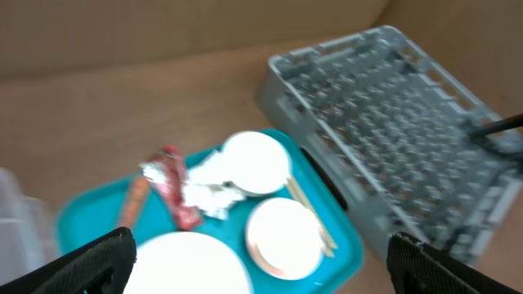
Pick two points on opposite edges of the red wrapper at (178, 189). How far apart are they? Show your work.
Real size ≈ 13.3 cm
Edge pixels: (155, 154), (200, 223)
Apparent size = √((200 - 155)² + (223 - 154)²) = 82 px
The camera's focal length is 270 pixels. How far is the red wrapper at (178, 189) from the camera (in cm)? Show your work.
Depth = focal length · real size / apparent size = 270 · 13.3 / 82 = 43.8 cm
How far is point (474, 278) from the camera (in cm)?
6.2
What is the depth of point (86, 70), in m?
0.506
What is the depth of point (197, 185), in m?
0.400
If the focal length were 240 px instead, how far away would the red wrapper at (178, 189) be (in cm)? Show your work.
Depth = focal length · real size / apparent size = 240 · 13.3 / 82 = 38.9 cm
